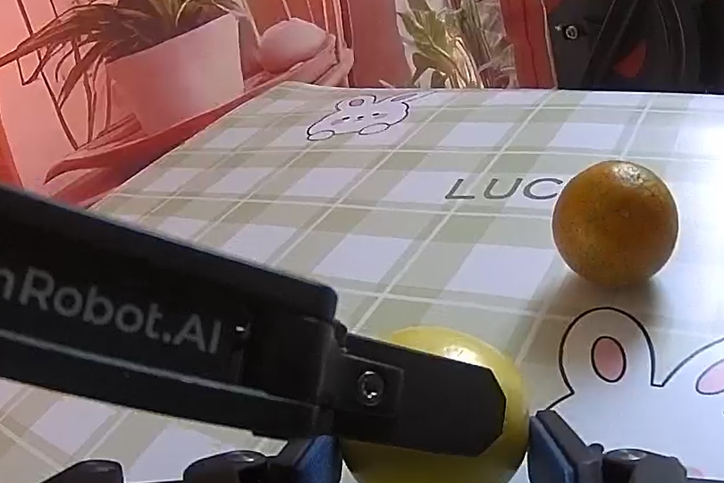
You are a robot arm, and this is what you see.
(1) To push the lone orange at (615, 224) off the nearer of the photo's left and right edges, which side of it do I poke, left or right?
Solution: Left
(2) Which way should a virtual pan shift the view, right or left, so that the lone orange at (615, 224) drifts toward the centre?
Solution: Right
